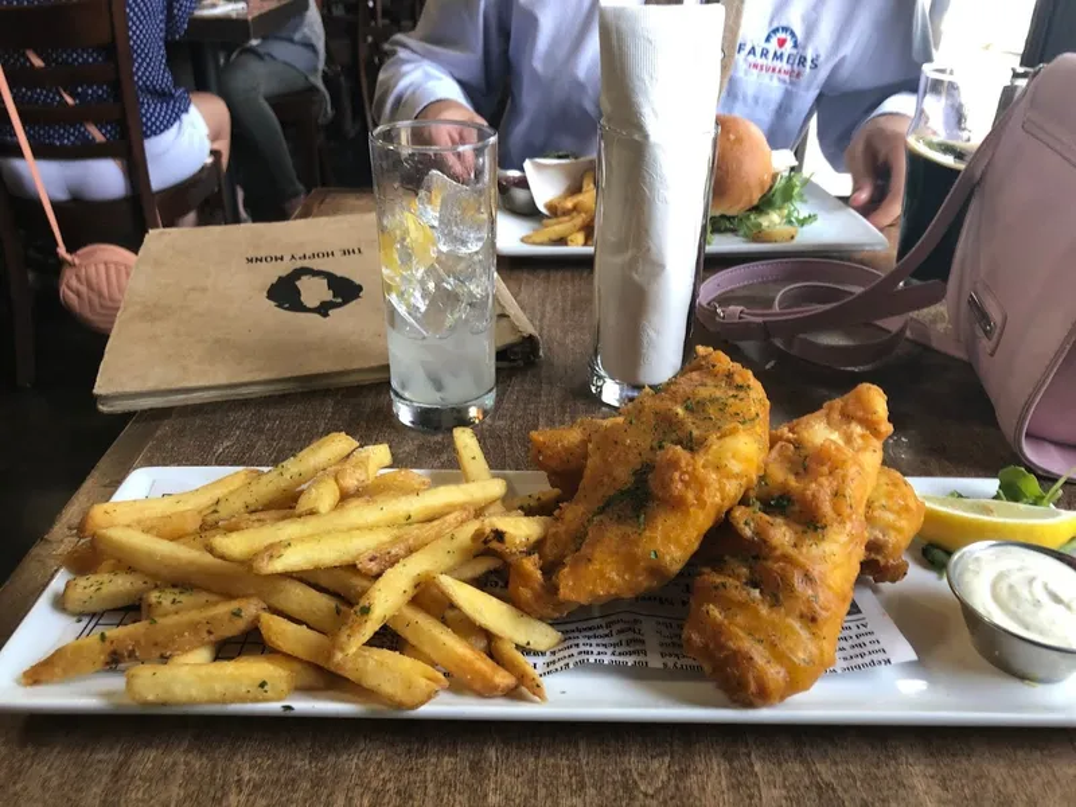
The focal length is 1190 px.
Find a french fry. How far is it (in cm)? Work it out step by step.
Position in the image: (363, 517)
Edge pixels: (213, 549), (506, 487)
Span in pixels = √((506 - 213)² + (549 - 487)²) = 299 px
True span ≈ 12.1 cm
Distance = focal length · true span / span in pixels = 1190 · 12.1 / 299 = 48.2 cm
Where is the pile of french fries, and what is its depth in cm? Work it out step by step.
Position in the image: (308, 583)
Edge pixels: (62, 599), (542, 534)
Span in pixels = √((542 - 62)² + (599 - 534)²) = 484 px
True span ≈ 18.6 cm
Distance = focal length · true span / span in pixels = 1190 · 18.6 / 484 = 45.7 cm
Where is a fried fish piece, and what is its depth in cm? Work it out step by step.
Position in the image: (791, 554)
Edge pixels: (732, 697), (861, 385)
Span in pixels = √((861 - 732)² + (697 - 385)²) = 338 px
True span ≈ 12.7 cm
Distance = focal length · true span / span in pixels = 1190 · 12.7 / 338 = 44.7 cm
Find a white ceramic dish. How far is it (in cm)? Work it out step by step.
Position in the image: (809, 240)
Edge pixels: (496, 242), (881, 234)
Span in pixels = √((881 - 496)² + (242 - 234)²) = 385 px
True span ≈ 26.7 cm
Distance = focal length · true span / span in pixels = 1190 · 26.7 / 385 = 82.5 cm
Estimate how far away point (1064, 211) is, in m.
0.566
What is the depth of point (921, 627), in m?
0.478
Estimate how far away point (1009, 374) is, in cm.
59.1
